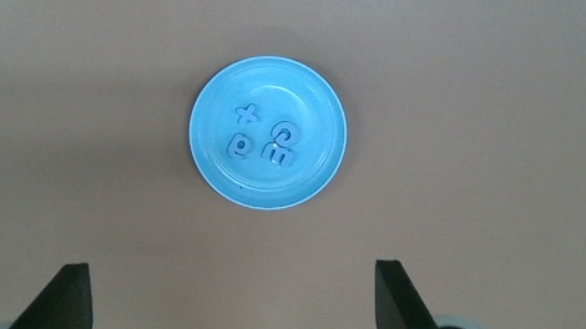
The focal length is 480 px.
camera to the blue plate seen at (274,84) distance pls
(in cm) Digits only. Answer: 61.7
Grasp planning: width of the blue plate seen at (274,84)? (in cm) Digits only. Answer: 19.9
